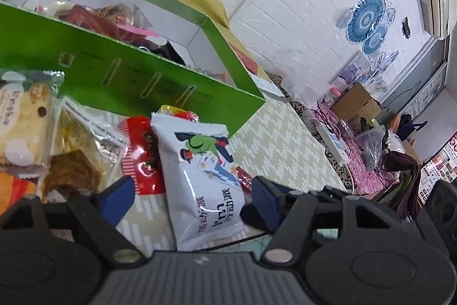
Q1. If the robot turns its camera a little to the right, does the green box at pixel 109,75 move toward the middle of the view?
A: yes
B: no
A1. B

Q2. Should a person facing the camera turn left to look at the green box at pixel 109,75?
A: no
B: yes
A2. A

